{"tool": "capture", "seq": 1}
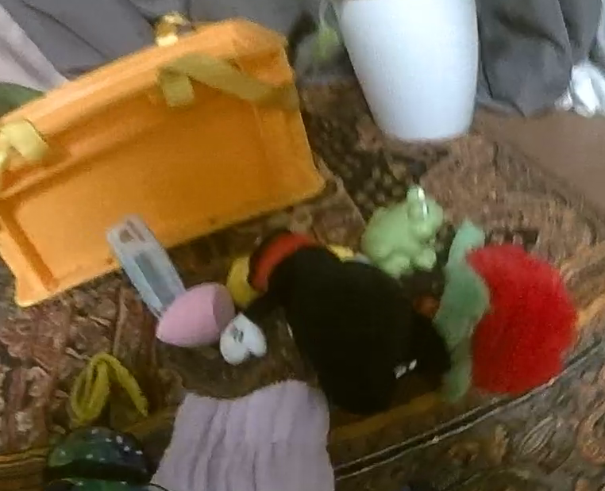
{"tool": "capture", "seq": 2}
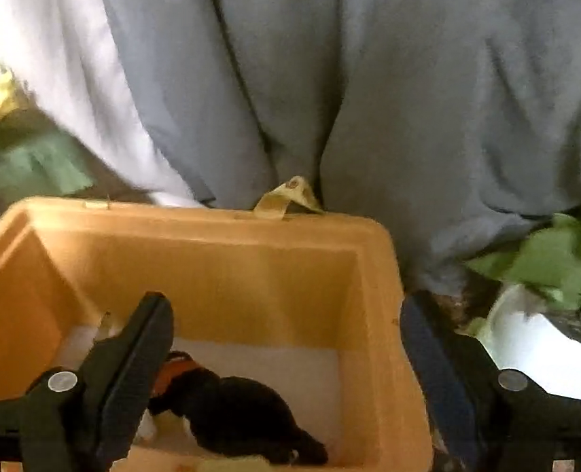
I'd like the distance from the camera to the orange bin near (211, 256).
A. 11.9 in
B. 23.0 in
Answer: A
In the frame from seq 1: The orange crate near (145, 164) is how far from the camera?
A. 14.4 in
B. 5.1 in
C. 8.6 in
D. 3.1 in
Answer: A
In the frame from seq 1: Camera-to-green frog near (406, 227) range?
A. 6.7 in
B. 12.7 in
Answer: B
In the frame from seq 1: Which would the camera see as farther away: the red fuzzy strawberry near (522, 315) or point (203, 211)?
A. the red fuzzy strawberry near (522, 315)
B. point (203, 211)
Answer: B
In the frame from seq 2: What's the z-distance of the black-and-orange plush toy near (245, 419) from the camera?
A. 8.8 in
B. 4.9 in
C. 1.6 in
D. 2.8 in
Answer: A
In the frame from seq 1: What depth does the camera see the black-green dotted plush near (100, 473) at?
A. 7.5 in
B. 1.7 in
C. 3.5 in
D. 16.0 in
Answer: A
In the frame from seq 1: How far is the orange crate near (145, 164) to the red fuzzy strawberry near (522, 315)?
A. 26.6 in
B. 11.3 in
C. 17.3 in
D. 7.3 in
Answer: B
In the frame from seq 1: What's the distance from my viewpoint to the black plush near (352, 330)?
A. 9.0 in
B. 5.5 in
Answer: A
